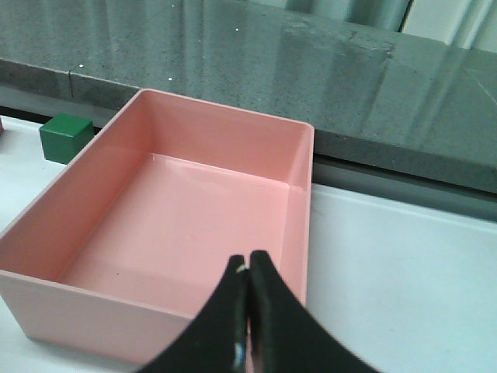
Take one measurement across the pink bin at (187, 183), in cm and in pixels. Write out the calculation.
True size ≈ 23.5 cm
Edge pixels: (33, 202), (306, 261)
Size in pixels = √((306 − 33)² + (261 − 202)²) = 279 px
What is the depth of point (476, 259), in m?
0.510
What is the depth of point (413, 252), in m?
0.501
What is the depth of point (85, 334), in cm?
30.8
